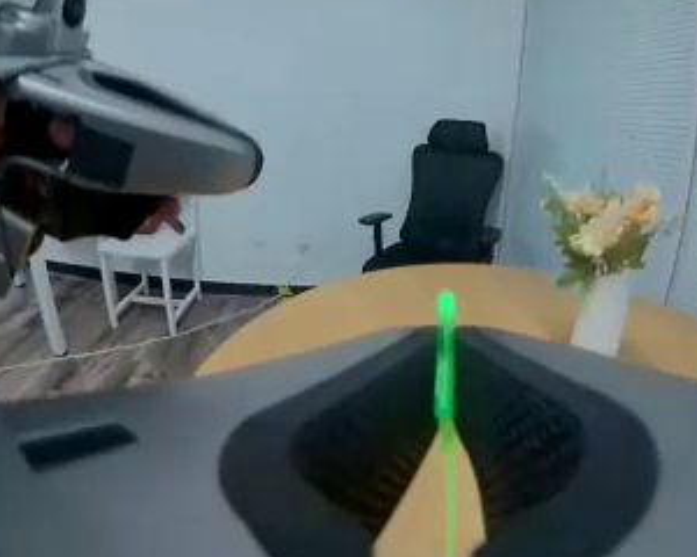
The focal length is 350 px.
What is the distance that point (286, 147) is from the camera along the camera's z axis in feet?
6.46

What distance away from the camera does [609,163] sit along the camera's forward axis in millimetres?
936

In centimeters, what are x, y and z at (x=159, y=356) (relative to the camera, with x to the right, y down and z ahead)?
(-91.0, 40.9, 175.0)

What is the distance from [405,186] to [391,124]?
0.40 meters

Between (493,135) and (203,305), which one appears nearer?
(493,135)

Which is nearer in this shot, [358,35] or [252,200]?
[358,35]

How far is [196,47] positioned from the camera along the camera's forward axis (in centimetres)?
172.1

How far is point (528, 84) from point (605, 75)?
60.6cm

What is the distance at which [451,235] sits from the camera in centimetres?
191.2

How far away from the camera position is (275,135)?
194.1 centimetres

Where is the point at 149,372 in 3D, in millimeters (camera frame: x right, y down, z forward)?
(-899, 462, 1638)

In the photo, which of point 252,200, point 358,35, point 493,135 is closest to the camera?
point 358,35

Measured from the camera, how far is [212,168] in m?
0.14

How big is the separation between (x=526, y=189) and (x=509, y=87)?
640mm

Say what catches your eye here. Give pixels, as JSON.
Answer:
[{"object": "stick", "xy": [447, 402]}]

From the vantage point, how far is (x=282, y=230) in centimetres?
220.4

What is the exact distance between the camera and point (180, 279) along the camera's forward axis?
7.639 feet

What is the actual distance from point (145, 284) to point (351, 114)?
1.66m
